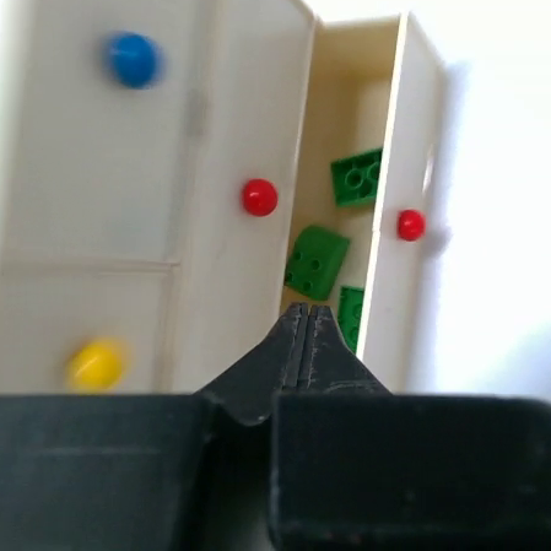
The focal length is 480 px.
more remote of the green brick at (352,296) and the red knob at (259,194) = green brick
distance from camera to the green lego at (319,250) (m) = 0.332
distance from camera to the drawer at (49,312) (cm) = 16.1
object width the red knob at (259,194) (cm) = 1.7
